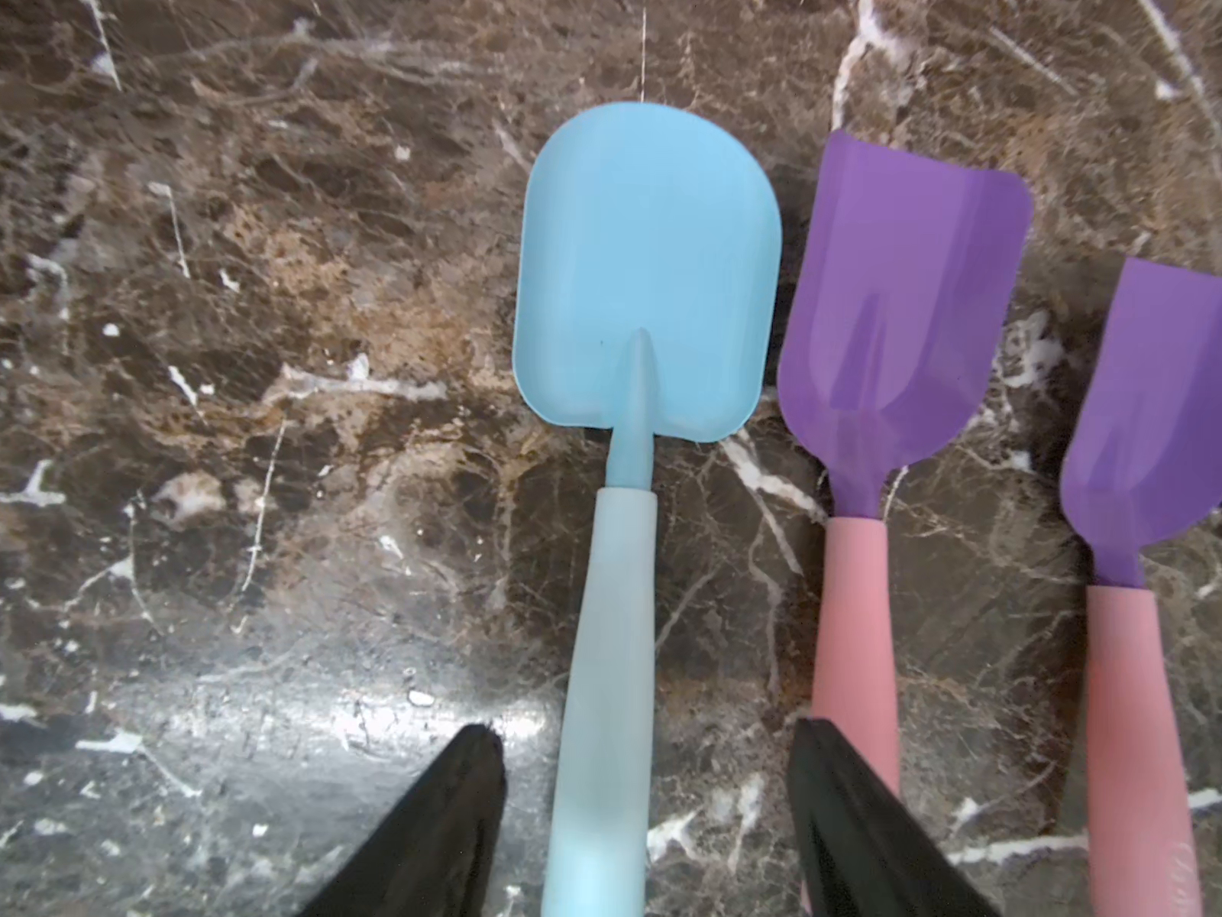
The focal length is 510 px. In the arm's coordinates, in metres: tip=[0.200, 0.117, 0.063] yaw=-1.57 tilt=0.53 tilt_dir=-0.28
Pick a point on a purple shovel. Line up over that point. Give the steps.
Purple shovel: at (916, 234)
Where the gripper would land: (626, 674)
Offset right in the picture ≈ 0.084 m
Offset up in the picture ≈ 0.114 m
Picture right, in the arm's axes = (cos(yaw), sin(yaw)) = (cos(-1.57), sin(-1.57)) = (0.001, -1.000)
Picture up, in the arm's axes = (-sin(yaw), cos(yaw)) = (1.000, 0.001)
Move = offset right × picture right + offset up × picture up = 0.084 × (0.001, -1.000) + 0.114 × (1.000, 0.001) = (0.114, -0.084) m
New position = tip + move = (0.200, 0.117) + (0.114, -0.084) = (0.314, 0.033) m
Distance to move = √(0.114² + (-0.084)²) = 0.142 m
Lined up before moving (within 0.02 m)? 0.142 ≥ 0.02, so no
